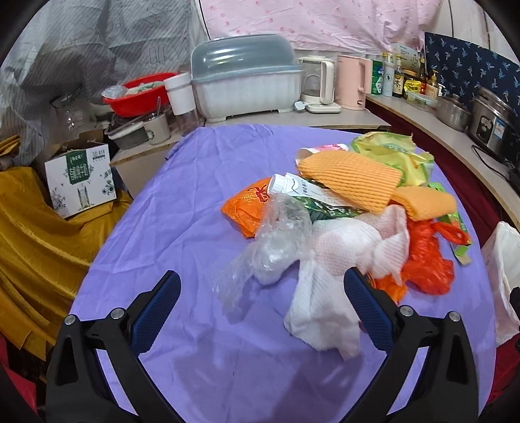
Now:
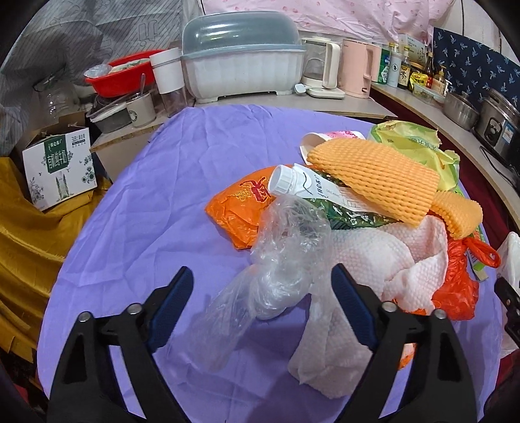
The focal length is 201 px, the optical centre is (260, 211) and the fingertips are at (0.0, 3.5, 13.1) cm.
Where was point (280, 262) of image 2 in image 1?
[274, 237]
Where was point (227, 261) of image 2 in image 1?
[238, 246]
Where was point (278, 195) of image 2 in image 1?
[273, 194]
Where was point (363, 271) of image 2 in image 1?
[338, 247]
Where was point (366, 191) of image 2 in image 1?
[340, 189]
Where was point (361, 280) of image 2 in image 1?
[336, 255]
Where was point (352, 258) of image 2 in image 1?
[330, 238]
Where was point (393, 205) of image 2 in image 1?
[360, 198]
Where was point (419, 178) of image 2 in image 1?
[382, 176]
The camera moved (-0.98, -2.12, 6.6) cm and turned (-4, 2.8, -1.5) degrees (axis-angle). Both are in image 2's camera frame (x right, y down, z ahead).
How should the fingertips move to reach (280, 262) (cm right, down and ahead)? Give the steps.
In image 1: (274, 237)
Lens distortion: small
Without the rotation = (274, 237) rotated by (4, -2.8, 1.5) degrees = (264, 223)
Disparity in y = 223 - 262 = -39 px
Pixels from centre = 223 - 211 = 12 px
Depth = (focal length * move down - pixels from centre * move ahead) / disparity = (201 * (-2.12) - 12 * 6.6) / (-39) = (-426.12 - 79.2) / (-39) = -505.32 / (-39) = 13.0 cm
Right of the camera = (x - centre x) * depth / focal length = (280 - 260) * 13.0 / 201 = 1.3 cm
Down from the camera = (y - centre y) * depth / focal length = (262 - 211) * 13.0 / 201 = 3.3 cm
From the fingertips = (right, down, depth) - fingertips = (1.3, 3.3, 13.0) - (0.0, 3.5, 13.1) = (1.3, -0.2, -0.1) cm
Between the fingers? yes
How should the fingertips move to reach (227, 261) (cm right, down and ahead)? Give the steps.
In image 1: (238, 246)
Lens distortion: small
Without the rotation = (238, 246) rotated by (4, -2.8, 1.5) degrees = (228, 231)
Disparity in y = 231 - 261 = -30 px
Pixels from centre = 231 - 211 = 20 px
Depth = (focal length * move down - pixels from centre * move ahead) / disparity = (201 * (-2.12) - 20 * 6.6) / (-30) = (-426.12 - 132) / (-30) = -558.12 / (-30) = 18.6 cm
Right of the camera ≈ -3.2 cm
Down from the camera ≈ 4.8 cm
From the fingertips = (right, down, depth) - fingertips = (-3.2, 4.8, 18.6) - (0.0, 3.5, 13.1) = (-3.2, 1.3, 5.5) cm
Between the fingers? no
